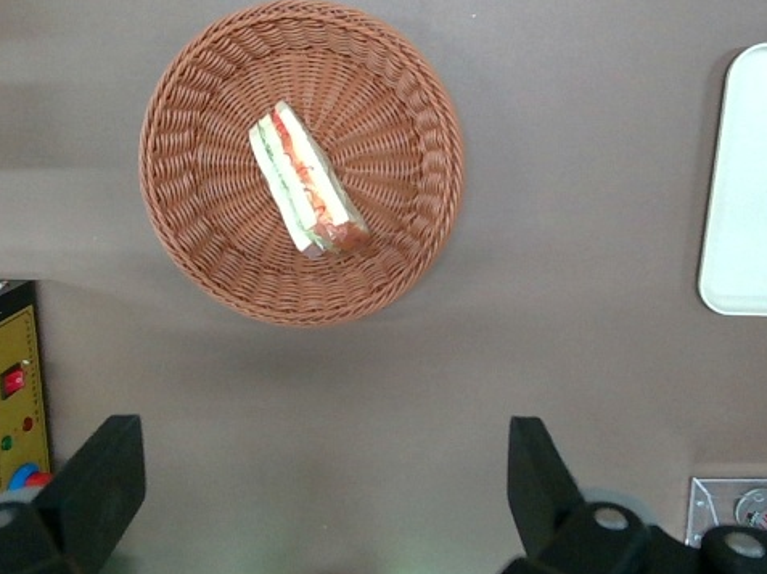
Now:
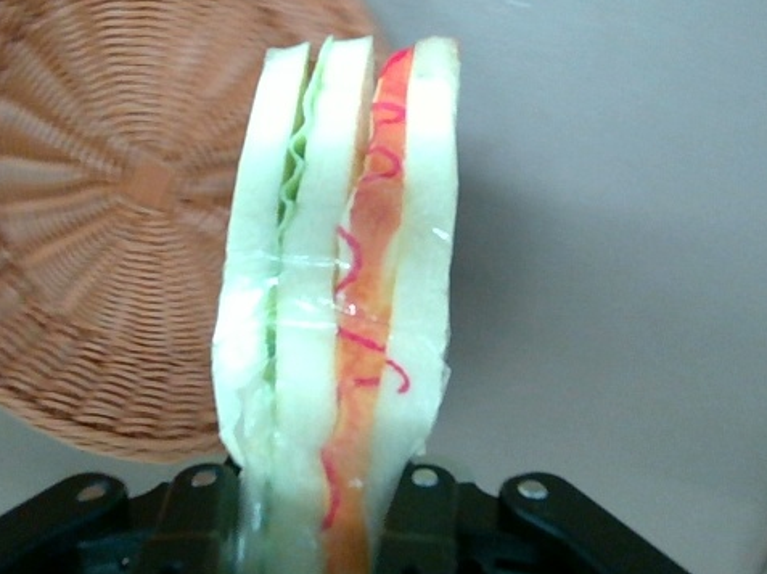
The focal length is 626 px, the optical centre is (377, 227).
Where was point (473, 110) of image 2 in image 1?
[465, 76]
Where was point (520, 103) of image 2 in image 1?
[488, 66]
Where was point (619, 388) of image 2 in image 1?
[586, 202]
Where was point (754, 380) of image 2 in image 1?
[653, 174]
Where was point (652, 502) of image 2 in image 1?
[624, 261]
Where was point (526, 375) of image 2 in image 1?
[535, 212]
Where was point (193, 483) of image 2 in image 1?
on the gripper
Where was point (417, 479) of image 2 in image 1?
on the gripper
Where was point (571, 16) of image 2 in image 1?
[500, 15]
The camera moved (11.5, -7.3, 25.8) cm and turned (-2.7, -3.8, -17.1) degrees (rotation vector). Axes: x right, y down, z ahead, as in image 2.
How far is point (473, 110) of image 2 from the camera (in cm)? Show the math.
Match in image 1: (465, 76)
Lens distortion: small
Without the rotation = (465, 76) rotated by (2.7, 3.8, 17.1) degrees = (555, 82)
Shift in x = 555 - 473 = 82 px
Pixels from centre = 555 - 377 = 178 px
Depth = (focal length · move right - pixels from centre · move ahead) / shift = (626 · 11.5 - 178 · 25.8) / 82 = (7199 - 4592.4) / 82 = 2606.6 / 82 = 31.8 cm
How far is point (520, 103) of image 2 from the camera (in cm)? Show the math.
Match in image 1: (488, 66)
Lens distortion: small
Without the rotation = (488, 66) rotated by (2.7, 3.8, 17.1) degrees = (581, 79)
Shift in x = 581 - 520 = 61 px
Pixels from centre = 581 - 377 = 204 px
Depth = (focal length · move right - pixels from centre · move ahead) / shift = (626 · 11.5 - 204 · 25.8) / 61 = (7199 - 5263.2) / 61 = 1935.8 / 61 = 31.7 cm
